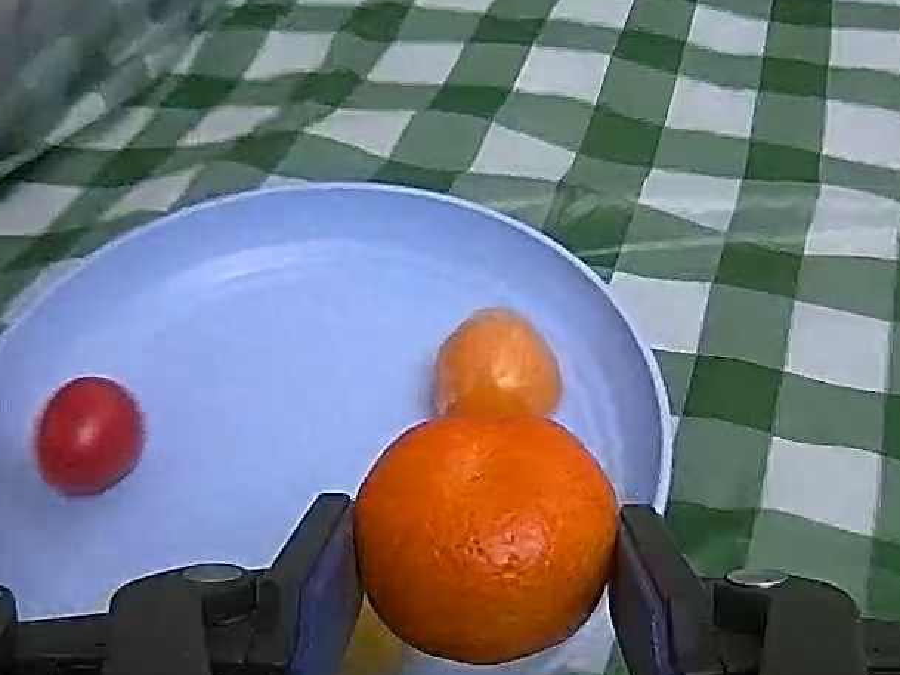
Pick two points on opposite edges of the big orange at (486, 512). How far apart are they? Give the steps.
Physical size ≈ 3.0 cm
Opposite edges: (486, 417), (486, 662)
Size in the image = 662 − 417 = 245 px
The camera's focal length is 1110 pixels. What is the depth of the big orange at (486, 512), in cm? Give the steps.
Distance from the camera = focal length × physical size / size in the image = 1110 × 3.0 / 245 = 13.6 cm
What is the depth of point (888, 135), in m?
0.406
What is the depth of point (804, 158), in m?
0.399
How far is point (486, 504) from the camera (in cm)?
12.7
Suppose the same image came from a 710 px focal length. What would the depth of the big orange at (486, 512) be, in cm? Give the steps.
Distance from the camera = focal length × physical size / size in the image = 710 × 3.0 / 245 = 8.7 cm
